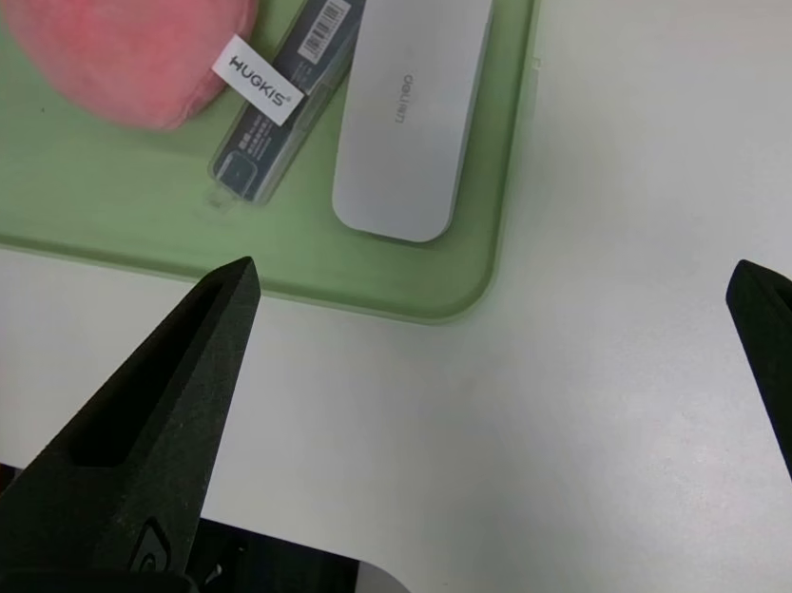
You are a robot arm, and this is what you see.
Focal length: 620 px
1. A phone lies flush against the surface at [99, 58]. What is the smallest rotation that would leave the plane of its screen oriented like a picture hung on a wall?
64°
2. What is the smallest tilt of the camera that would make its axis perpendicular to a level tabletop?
16°
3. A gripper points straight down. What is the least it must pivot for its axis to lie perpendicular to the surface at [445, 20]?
8°
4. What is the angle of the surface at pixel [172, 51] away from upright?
50°
